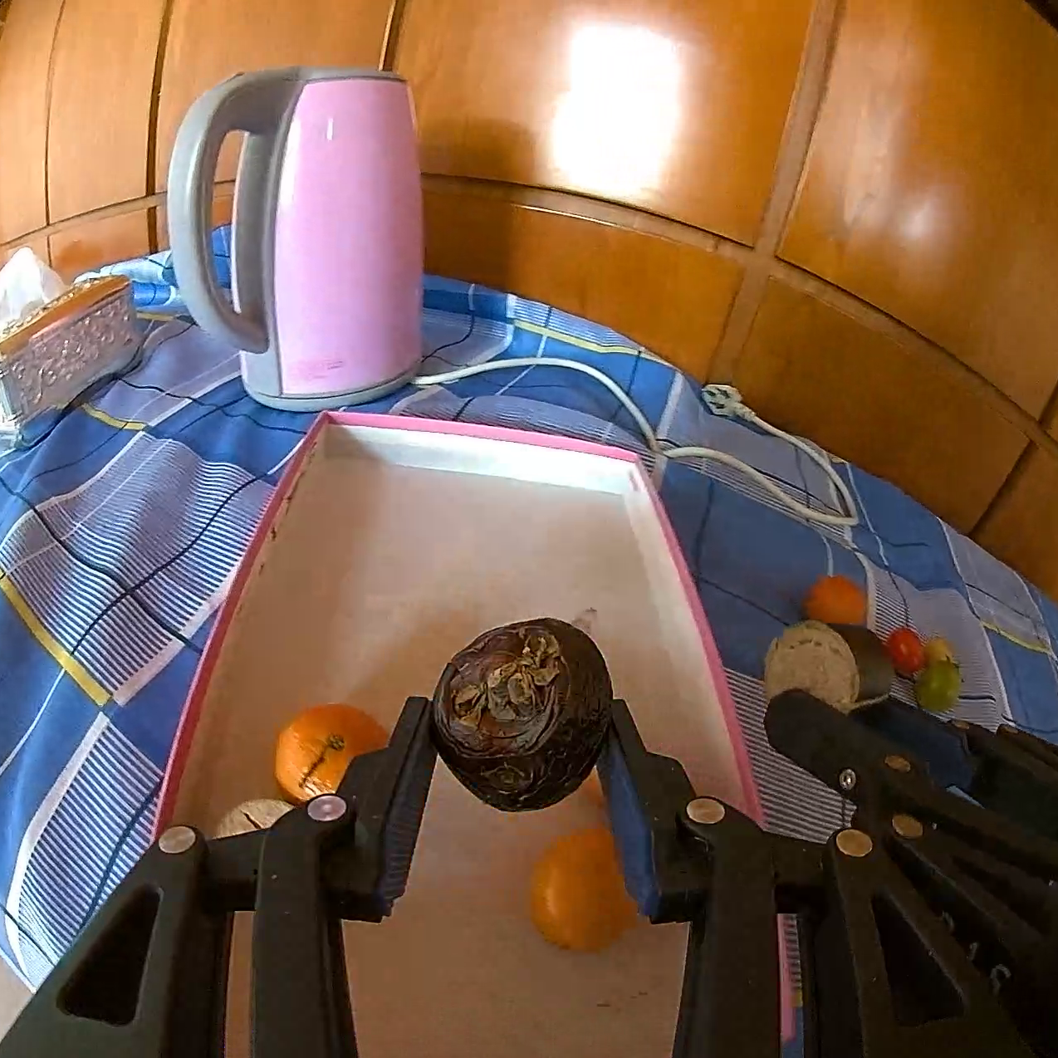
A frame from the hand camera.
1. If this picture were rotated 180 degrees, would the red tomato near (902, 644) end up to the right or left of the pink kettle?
Left.
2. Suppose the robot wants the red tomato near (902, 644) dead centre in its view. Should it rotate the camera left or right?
Right.
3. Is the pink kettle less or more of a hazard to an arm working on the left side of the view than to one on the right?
More.
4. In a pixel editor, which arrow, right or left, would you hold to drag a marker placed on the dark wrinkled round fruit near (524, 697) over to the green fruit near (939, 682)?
Right.
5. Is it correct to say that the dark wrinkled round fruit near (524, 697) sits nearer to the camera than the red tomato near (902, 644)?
Yes.
